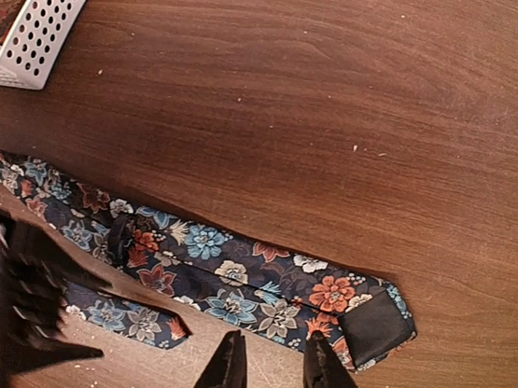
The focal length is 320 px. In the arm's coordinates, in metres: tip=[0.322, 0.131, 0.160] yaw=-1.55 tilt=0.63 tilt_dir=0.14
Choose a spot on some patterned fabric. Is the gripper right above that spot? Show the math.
Patterned fabric: pixel (272, 291)
Spot straight below the gripper: (291, 285)
Offset right in the picture ≈ -0.015 m
Offset up in the picture ≈ -0.005 m
Picture right, in the arm's axes = (cos(yaw), sin(yaw)) = (cos(-1.55), sin(-1.55)) = (0.021, -1.000)
Picture up, in the arm's axes = (-sin(yaw), cos(yaw)) = (1.000, 0.021)
Move = offset right * picture right + offset up * picture up = -0.015 * (0.021, -1.000) + (-0.005) * (1.000, 0.021) = (-0.005, 0.015) m
Goal = tip + move = (0.322, 0.131) + (-0.005, 0.015) = (0.317, 0.146) m
Length of the move = sqrt((-0.005)^2 + 0.015^2) = 0.016 m
Lined up (within 0.02 m)? 0.016 < 0.02, so yes
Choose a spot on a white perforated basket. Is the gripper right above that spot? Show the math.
White perforated basket: pixel (21, 62)
Spot straight below the gripper: (291, 285)
Offset right in the picture ≈ -0.269 m
Offset up in the picture ≈ 0.206 m
Picture right, in the arm's axes = (cos(yaw), sin(yaw)) = (cos(-1.55), sin(-1.55)) = (0.021, -1.000)
Picture up, in the arm's axes = (-sin(yaw), cos(yaw)) = (1.000, 0.021)
Move = offset right * picture right + offset up * picture up = -0.269 * (0.021, -1.000) + 0.206 * (1.000, 0.021) = (0.200, 0.273) m
Goal = tip + move = (0.322, 0.131) + (0.200, 0.273) = (0.522, 0.404) m
Length of the move = sqrt(0.200^2 + 0.273^2) = 0.338 m
Lined up (within 0.02 m)? 0.338 >= 0.02, so no
